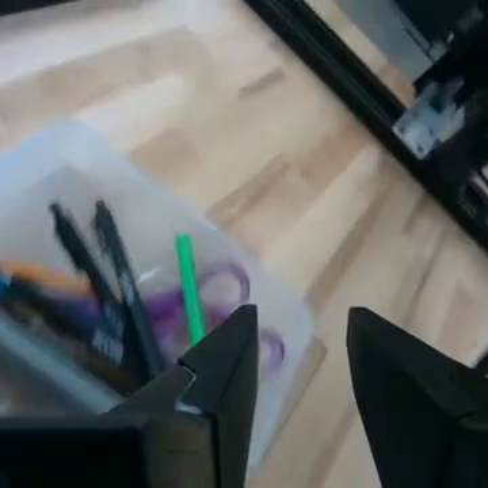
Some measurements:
1. If air were blown at the black pen at (105, 225) from the photo's middle outward, which way would the black pen at (105, 225) be pushed, right or left?
left
2. As a diptych made by cutting this image in two, which panel omits the black pen at (105, 225), right or left?
right
